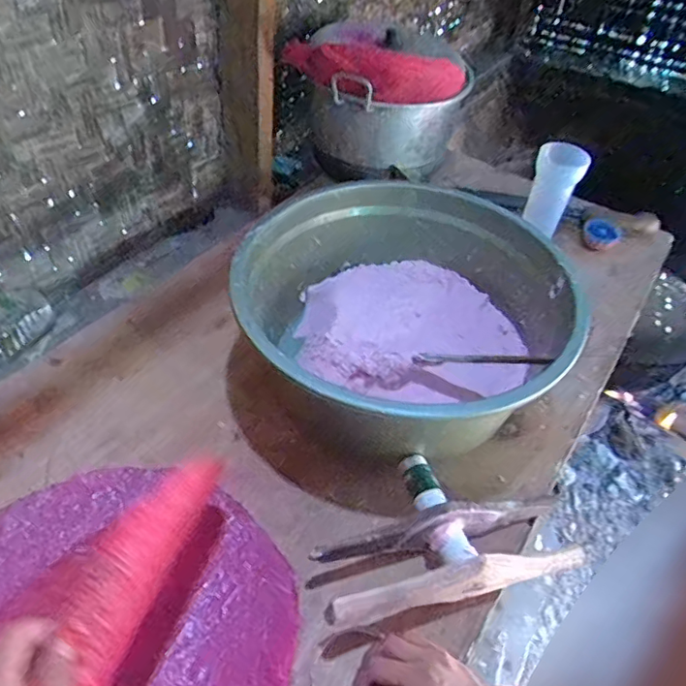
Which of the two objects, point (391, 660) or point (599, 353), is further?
point (599, 353)

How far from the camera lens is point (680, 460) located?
184.4cm

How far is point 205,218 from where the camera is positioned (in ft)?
3.696

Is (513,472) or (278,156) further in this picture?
(278,156)

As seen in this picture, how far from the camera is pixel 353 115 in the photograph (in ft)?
3.191

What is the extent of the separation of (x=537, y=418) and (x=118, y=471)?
1.752 ft

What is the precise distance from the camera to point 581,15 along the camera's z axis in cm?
177.2

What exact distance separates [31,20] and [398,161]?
0.613 metres

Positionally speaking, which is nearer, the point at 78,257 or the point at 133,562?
the point at 133,562

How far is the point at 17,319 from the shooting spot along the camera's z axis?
0.851 meters

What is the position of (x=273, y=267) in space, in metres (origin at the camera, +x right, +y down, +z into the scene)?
(-0.093, -0.101, 0.748)

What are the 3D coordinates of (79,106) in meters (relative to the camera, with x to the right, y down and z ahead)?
(-0.394, -0.355, 0.833)

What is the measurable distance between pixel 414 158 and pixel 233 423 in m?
0.626

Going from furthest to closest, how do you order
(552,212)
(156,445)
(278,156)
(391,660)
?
(278,156) → (552,212) → (156,445) → (391,660)

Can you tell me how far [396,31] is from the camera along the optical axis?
1015mm

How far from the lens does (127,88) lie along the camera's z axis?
0.883 metres

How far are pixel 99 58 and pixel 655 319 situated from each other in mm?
1580

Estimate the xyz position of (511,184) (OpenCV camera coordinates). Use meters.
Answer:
(0.366, -0.345, 1.209)

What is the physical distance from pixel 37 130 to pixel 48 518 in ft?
1.803

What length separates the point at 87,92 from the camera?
0.834 metres

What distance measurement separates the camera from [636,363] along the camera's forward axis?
1.776m

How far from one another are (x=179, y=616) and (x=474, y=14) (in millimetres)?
1767

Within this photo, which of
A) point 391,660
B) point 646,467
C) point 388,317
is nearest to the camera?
point 391,660
